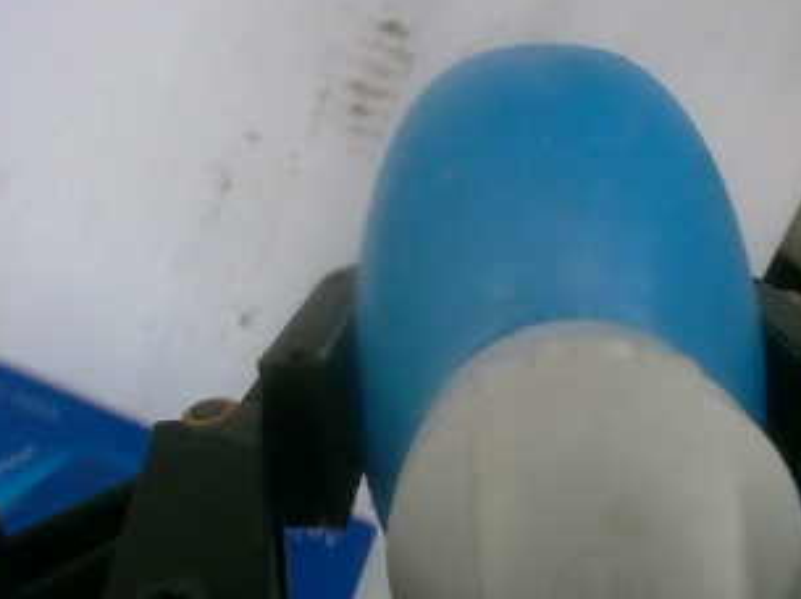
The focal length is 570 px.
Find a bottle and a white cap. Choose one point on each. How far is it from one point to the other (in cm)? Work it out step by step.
Bottle: pixel (558, 324), depth ~ 7.0 cm
White cap: pixel (597, 482), depth ~ 5.5 cm
Offset in the image plane ~ 1.4 cm
Depth offset = 7.0 - 5.5 = 1.5 cm
Distance = sqrt(offset in the image plane**2 + depth offset**2) = sqrt(1.4**2 + 1.5**2) = 2.1 cm
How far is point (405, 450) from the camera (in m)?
0.079
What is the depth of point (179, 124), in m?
0.308
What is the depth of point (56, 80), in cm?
30.6
